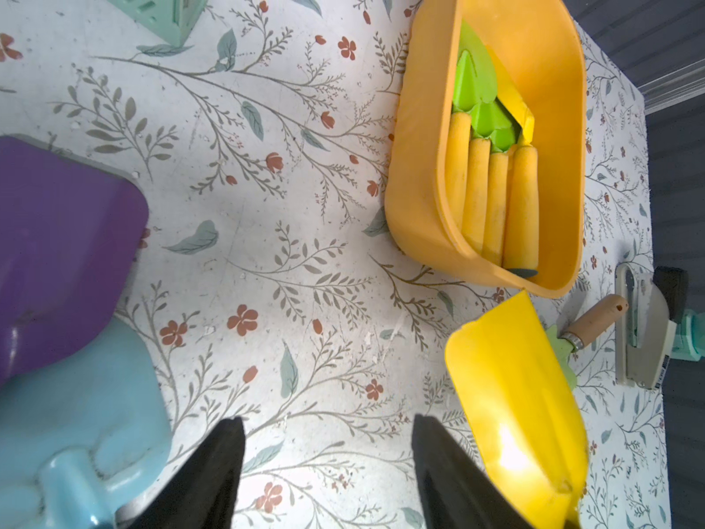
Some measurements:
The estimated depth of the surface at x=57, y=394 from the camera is 108 mm.
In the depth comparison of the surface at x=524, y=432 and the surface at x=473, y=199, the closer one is the surface at x=524, y=432.
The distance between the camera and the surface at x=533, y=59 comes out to 303 mm.
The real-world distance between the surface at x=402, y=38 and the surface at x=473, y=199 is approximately 144 mm.
